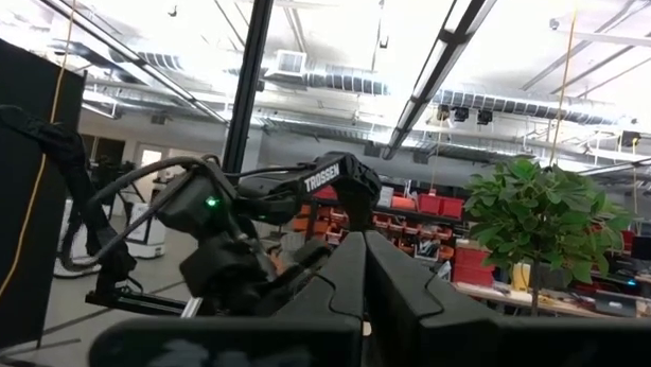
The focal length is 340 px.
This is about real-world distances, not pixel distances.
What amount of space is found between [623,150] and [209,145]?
4754mm

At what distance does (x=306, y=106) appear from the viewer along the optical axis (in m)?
4.157

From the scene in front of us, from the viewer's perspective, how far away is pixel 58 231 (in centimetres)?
192.0

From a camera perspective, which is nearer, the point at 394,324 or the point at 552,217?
the point at 394,324

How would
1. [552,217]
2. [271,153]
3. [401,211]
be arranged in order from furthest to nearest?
[271,153] → [401,211] → [552,217]

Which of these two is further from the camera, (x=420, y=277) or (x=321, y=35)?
(x=321, y=35)

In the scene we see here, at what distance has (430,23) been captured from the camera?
287.0 centimetres

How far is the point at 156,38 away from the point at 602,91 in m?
4.459

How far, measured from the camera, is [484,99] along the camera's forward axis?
11.279ft

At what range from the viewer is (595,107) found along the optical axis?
3.301 metres

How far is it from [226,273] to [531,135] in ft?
14.431

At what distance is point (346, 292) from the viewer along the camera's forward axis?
0.216 feet

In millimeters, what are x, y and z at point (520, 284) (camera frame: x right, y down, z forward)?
(1243, 647, 2139)

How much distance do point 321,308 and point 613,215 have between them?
558 millimetres

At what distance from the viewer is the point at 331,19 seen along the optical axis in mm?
3077

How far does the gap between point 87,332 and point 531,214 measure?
99.93 inches

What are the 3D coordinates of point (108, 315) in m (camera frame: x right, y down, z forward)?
(-1.517, 0.924, 2.366)

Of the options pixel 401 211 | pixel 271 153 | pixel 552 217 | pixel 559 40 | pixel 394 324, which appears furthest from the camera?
pixel 271 153

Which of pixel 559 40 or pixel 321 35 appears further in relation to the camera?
pixel 321 35

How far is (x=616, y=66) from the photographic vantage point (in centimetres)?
294.3

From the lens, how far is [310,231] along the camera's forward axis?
240.2 cm

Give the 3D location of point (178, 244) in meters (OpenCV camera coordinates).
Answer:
(-1.677, 0.697, 3.893)

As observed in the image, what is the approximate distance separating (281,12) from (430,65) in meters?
1.565
